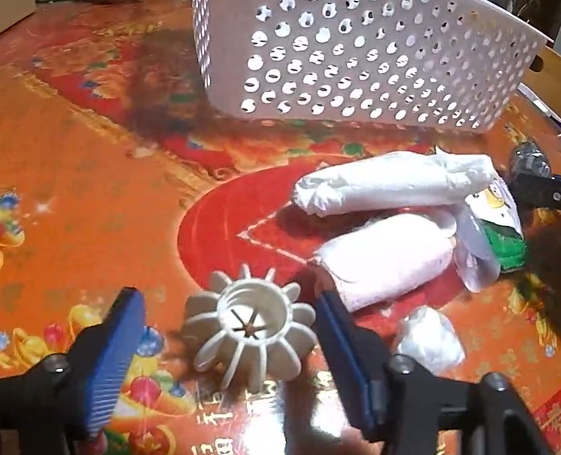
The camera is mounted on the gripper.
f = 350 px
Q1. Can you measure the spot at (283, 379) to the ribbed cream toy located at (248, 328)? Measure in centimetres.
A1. 2.3 cm

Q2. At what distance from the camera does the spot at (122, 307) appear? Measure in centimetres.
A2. Estimated at 9.7 cm.

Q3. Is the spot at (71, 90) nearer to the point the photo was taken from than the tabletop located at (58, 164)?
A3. Nope

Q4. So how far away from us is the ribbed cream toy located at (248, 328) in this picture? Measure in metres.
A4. It's about 0.114 m away.

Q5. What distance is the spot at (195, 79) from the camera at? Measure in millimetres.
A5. 279 mm or so.

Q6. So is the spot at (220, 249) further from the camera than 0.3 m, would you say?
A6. Nope

